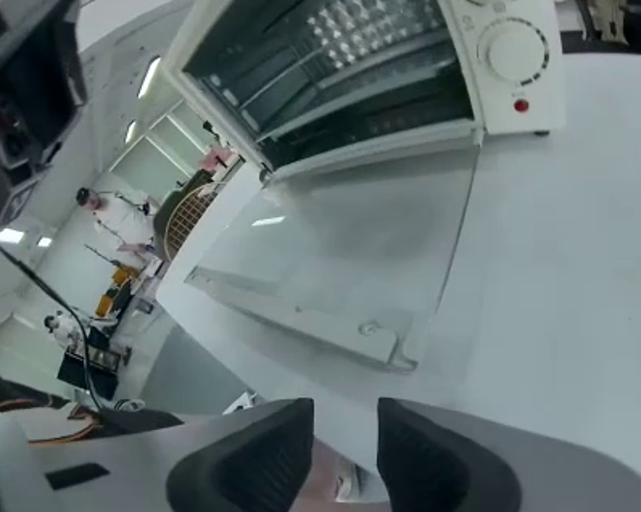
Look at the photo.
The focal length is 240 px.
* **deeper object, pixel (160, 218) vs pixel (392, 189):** pixel (160, 218)
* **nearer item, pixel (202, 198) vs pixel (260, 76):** pixel (260, 76)
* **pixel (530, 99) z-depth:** 0.138 m
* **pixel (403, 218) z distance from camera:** 0.231 m
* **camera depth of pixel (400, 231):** 0.224 m
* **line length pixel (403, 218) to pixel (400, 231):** 0.017 m
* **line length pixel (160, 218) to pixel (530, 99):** 1.535 m
